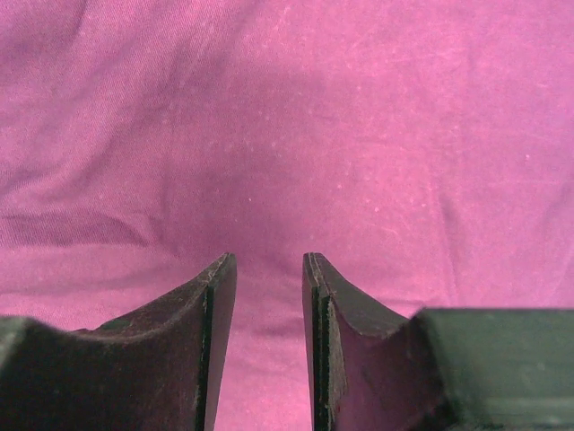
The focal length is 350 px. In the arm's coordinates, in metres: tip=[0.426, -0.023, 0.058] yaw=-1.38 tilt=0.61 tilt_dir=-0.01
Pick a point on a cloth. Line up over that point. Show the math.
Cloth: pixel (391, 136)
Spot straight below the gripper: (259, 228)
Error right in the image ≈ 0.070 m
Error up in the image ≈ 0.049 m
Image right, in the arm's axes = (cos(yaw), sin(yaw)) = (cos(-1.38), sin(-1.38)) = (0.190, -0.982)
Image up, in the arm's axes = (-sin(yaw), cos(yaw)) = (0.982, 0.190)
Move = error right × image right + error up × image up = 0.070 × (0.190, -0.982) + 0.049 × (0.982, 0.190) = (0.061, -0.059) m
New position = tip + move = (0.426, -0.023) + (0.061, -0.059) = (0.487, -0.082) m
Distance to move = √(0.061² + (-0.059)²) = 0.085 m
Lined up to begin with (within 0.02 m)? 0.085 ≥ 0.02, so no
